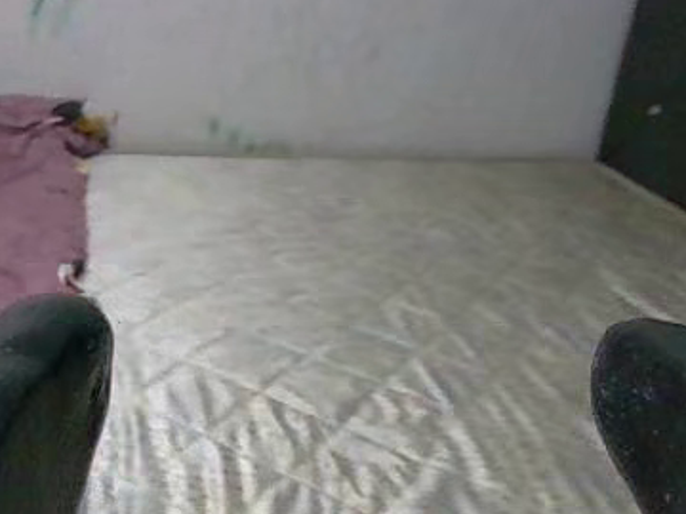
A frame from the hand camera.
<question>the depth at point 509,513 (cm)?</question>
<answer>68</answer>
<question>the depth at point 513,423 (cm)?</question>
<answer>81</answer>
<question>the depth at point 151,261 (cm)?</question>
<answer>105</answer>
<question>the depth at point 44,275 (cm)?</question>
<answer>93</answer>
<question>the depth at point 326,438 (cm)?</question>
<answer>75</answer>
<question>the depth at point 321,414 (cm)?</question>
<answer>78</answer>
